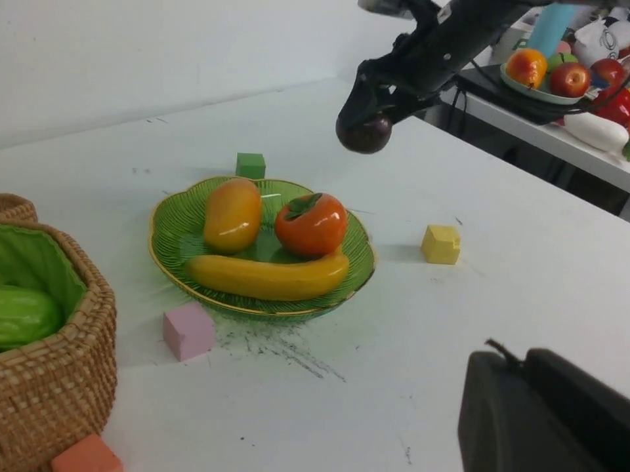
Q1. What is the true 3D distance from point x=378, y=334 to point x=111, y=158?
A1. About 442 millimeters

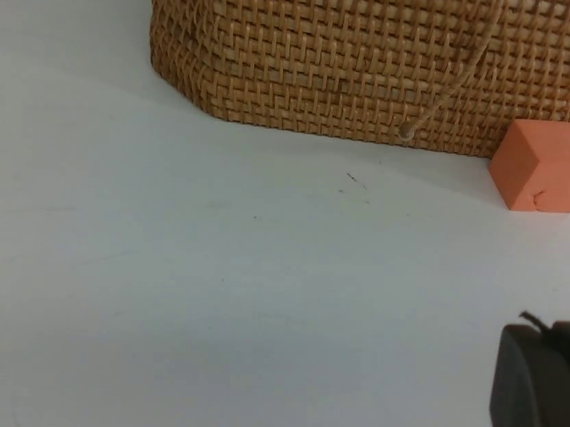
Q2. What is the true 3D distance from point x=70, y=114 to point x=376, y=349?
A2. About 191 millimeters

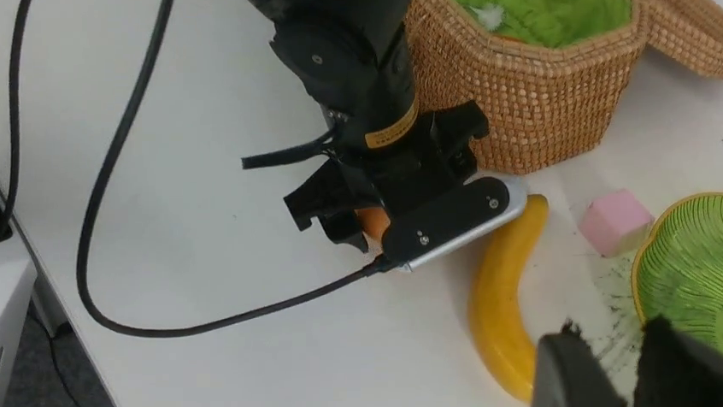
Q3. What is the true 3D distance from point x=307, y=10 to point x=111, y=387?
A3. About 290 millimeters

